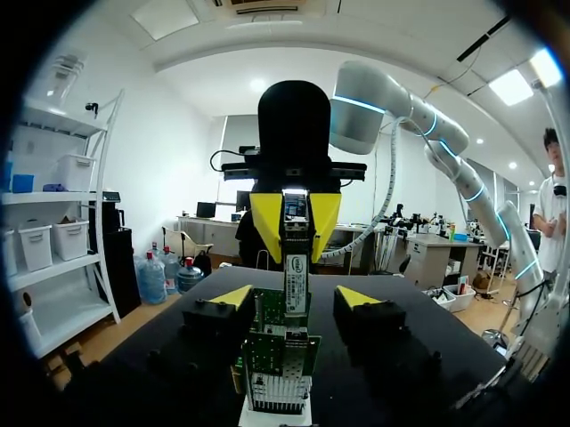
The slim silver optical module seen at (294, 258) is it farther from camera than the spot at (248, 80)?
no
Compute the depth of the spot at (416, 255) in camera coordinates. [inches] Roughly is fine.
65 in
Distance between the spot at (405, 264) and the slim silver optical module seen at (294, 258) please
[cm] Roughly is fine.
158 cm
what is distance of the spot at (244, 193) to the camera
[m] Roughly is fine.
2.79 m
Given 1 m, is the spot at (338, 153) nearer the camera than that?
no
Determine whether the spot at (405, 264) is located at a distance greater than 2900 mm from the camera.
no
